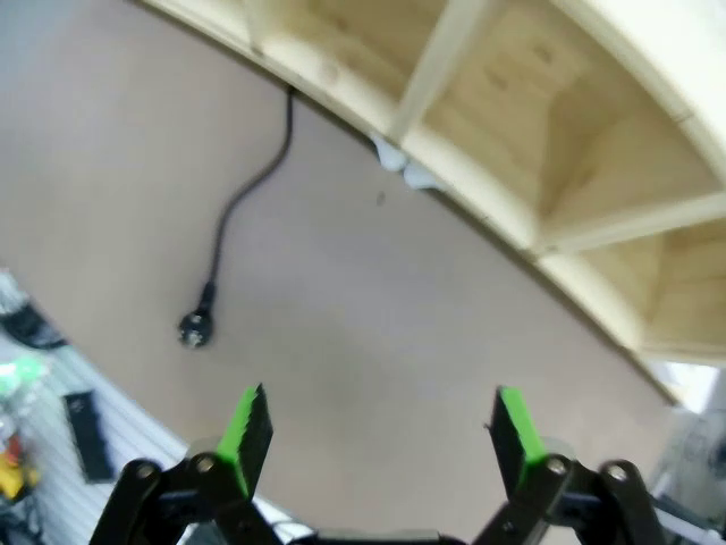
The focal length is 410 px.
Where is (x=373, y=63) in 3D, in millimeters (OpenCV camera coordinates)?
(11, -237, 404)

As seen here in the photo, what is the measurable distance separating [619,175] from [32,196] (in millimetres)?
669

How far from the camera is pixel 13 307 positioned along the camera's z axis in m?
0.478

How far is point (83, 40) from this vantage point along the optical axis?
1.403 ft

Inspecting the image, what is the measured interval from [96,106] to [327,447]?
1.705ft

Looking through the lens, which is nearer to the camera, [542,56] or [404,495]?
[542,56]

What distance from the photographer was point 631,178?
285 mm

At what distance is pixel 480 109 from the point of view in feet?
1.370

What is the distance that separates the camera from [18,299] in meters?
0.480

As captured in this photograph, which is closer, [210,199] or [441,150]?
[441,150]

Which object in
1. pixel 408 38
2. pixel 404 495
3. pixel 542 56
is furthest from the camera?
pixel 404 495

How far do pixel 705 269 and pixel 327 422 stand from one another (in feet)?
1.615

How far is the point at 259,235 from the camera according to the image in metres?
0.444

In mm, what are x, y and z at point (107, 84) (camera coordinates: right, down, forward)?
(-343, -263, 430)

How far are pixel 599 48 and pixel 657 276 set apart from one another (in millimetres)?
293

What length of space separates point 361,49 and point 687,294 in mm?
480

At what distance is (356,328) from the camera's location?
17.75 inches

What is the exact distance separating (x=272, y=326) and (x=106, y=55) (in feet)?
1.473

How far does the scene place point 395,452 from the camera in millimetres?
445

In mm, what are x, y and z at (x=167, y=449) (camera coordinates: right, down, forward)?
(-289, 246, 524)

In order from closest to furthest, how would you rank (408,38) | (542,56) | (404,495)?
(542,56) < (408,38) < (404,495)

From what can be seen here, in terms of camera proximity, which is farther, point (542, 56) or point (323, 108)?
point (323, 108)

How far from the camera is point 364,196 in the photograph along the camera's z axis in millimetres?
463
